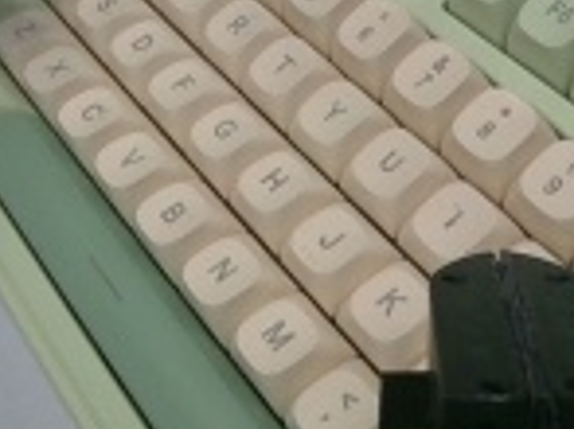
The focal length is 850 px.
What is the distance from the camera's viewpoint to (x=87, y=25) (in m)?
0.214

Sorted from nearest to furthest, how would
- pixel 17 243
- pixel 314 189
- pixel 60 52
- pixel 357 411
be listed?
pixel 357 411 → pixel 314 189 → pixel 17 243 → pixel 60 52

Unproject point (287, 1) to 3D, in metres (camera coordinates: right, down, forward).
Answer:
(0.001, -0.048, 0.198)

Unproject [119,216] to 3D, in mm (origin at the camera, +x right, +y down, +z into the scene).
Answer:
(-34, 1, 186)

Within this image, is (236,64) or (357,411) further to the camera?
(236,64)

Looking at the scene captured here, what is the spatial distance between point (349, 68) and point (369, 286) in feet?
0.179

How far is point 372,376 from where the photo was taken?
0.143 meters

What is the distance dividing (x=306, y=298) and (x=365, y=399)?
2.6 cm

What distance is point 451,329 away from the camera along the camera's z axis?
0.283 ft

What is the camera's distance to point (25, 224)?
0.616ft

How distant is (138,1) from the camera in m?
0.215

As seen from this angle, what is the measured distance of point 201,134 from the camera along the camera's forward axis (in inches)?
7.19

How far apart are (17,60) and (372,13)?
0.287 feet

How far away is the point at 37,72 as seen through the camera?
0.209 metres

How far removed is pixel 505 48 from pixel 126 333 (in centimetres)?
9.5

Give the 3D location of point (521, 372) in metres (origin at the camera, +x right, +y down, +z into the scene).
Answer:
(0.022, 0.015, 0.076)

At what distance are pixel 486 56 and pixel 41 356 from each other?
10.7 centimetres

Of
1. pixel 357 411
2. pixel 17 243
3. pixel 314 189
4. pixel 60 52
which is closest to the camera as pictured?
pixel 357 411

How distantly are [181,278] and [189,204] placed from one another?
1.6 cm

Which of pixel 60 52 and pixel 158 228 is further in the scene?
pixel 60 52

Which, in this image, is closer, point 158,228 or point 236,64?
point 158,228

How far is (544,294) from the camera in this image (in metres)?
0.092

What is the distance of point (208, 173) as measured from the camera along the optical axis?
0.595 ft
